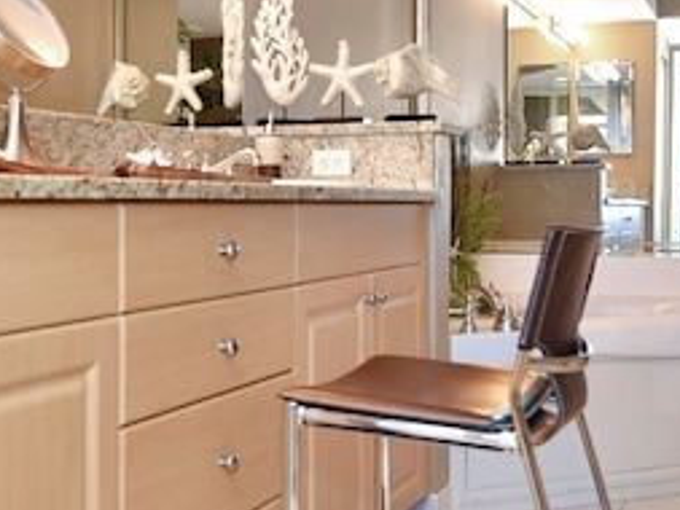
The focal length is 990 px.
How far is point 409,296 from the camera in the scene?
250 cm

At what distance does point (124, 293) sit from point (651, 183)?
2937 millimetres

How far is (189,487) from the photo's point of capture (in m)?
1.53

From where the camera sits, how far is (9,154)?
1.68m

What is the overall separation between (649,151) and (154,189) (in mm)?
2891

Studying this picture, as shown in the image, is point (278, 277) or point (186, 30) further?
point (186, 30)

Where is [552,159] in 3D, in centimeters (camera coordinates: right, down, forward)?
(87, -40, 404)

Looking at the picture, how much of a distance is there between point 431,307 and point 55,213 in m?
1.54

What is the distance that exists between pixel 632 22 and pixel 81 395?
10.7ft

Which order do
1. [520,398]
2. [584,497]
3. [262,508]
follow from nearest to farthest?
[520,398], [262,508], [584,497]

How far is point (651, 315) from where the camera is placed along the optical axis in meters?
3.31

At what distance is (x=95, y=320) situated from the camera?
1.31m

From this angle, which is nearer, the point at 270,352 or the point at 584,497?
the point at 270,352

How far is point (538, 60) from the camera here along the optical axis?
4048 mm

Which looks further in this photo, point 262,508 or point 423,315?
point 423,315

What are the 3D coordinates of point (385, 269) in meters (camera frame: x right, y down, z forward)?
(0.11, 0.03, 2.33)

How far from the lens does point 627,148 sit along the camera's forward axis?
393cm

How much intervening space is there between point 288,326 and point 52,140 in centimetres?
64

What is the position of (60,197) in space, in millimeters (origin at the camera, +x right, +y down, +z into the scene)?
(-348, -73, 1222)

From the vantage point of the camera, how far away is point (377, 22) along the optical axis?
3.67 meters

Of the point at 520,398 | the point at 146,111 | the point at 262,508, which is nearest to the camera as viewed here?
the point at 520,398

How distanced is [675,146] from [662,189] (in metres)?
0.17

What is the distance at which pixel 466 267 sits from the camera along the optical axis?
12.4 ft
